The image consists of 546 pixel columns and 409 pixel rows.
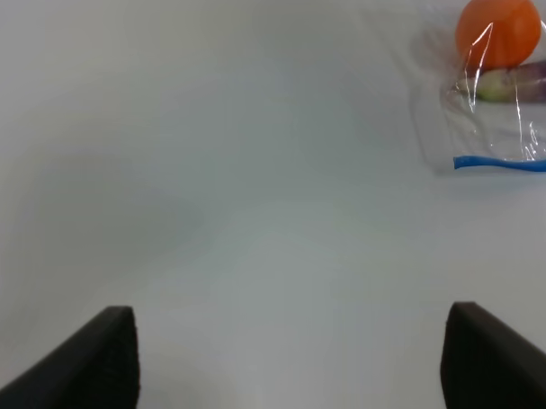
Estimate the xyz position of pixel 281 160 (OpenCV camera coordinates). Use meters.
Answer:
(0.007, -0.036, 0.447)

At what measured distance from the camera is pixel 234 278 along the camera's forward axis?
1.350 ft

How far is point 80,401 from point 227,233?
333 mm

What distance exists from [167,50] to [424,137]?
0.23 meters

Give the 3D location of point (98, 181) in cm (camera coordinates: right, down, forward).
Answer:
(-13.8, -1.8, 43.5)

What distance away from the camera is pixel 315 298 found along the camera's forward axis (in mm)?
408

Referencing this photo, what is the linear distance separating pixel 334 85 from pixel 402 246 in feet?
0.50

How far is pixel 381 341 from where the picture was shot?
0.40 meters

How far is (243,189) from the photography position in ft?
1.43

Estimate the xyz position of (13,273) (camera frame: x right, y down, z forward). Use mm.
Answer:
(-192, 51, 409)

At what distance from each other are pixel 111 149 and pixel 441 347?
11.72 inches

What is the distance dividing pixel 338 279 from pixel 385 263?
0.127ft

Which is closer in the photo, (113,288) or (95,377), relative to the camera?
(95,377)

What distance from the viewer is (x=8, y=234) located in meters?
0.42

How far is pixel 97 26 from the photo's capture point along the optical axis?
0.49 metres

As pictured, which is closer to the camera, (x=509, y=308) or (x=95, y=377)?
(x=95, y=377)

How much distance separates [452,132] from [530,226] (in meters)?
0.10

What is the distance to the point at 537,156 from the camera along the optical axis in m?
0.46

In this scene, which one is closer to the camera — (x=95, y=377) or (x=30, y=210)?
(x=95, y=377)

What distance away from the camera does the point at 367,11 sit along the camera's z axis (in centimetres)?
50.8

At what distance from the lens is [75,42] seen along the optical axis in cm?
48.1
